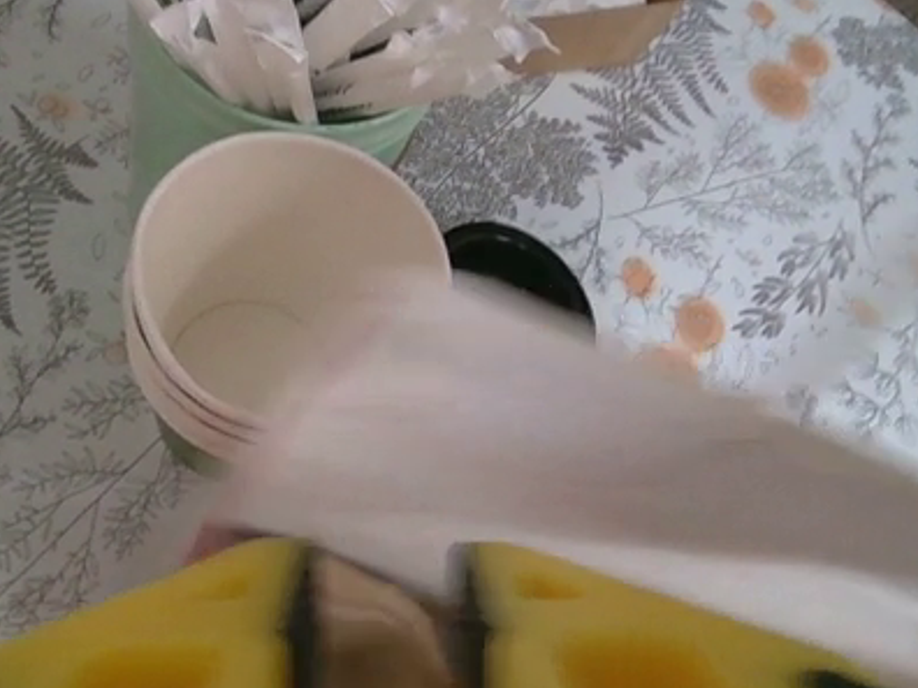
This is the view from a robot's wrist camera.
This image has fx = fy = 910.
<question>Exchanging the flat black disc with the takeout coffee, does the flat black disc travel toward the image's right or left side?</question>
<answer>left</answer>
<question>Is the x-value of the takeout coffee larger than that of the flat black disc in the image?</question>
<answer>no</answer>
